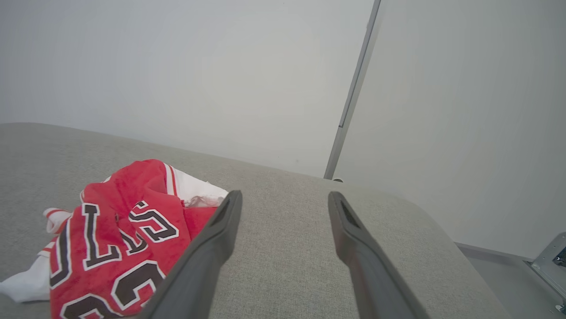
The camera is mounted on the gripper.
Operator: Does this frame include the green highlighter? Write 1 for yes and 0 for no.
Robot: 0
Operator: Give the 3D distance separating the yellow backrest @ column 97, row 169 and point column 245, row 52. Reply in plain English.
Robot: This image doesn't seem to have a yellow backrest in it.
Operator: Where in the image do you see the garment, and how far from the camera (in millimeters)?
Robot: column 119, row 230, 209 millimetres
